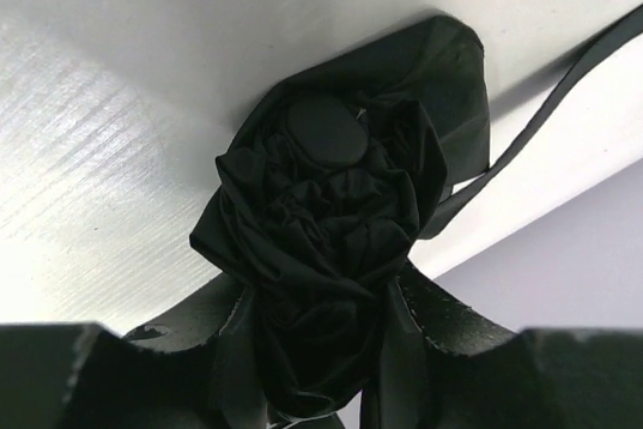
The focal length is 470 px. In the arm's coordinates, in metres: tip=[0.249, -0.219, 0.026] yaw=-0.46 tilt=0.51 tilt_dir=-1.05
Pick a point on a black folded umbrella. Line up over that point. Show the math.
Black folded umbrella: at (321, 213)
Where the gripper would land: (302, 188)
Error right in the image ~ -0.003 m
Error up in the image ~ 0.041 m, after correcting for the viewing angle (in raw pixels, the point is below the landing spot)
Image right, in the arm's axes = (cos(yaw), sin(yaw)) = (cos(-0.46), sin(-0.46)) = (0.896, -0.444)
Image up, in the arm's axes = (-sin(yaw), cos(yaw)) = (0.444, 0.896)
Move = error right * image right + error up * image up = -0.003 * (0.896, -0.444) + 0.041 * (0.444, 0.896) = (0.016, 0.038) m
New position = tip + move = (0.249, -0.219) + (0.016, 0.038) = (0.265, -0.181) m
Length of the move = sqrt(0.016**2 + 0.038**2) = 0.041 m
Already lined up (within 0.02 m)? 0.041 >= 0.02, so no
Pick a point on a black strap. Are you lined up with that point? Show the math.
Black strap: at (613, 36)
Where the gripper would land: (302, 188)
Error right in the image ~ 0.112 m
Error up in the image ~ 0.023 m
Image right, in the arm's axes = (cos(yaw), sin(yaw)) = (cos(-0.46), sin(-0.46)) = (0.896, -0.444)
Image up, in the arm's axes = (-sin(yaw), cos(yaw)) = (0.444, 0.896)
Move = error right * image right + error up * image up = 0.112 * (0.896, -0.444) + 0.023 * (0.444, 0.896) = (0.111, -0.029) m
New position = tip + move = (0.249, -0.219) + (0.111, -0.029) = (0.360, -0.248) m
Length of the move = sqrt(0.111**2 + (-0.029)**2) = 0.115 m
Lined up (within 0.02 m)? 0.115 >= 0.02, so no
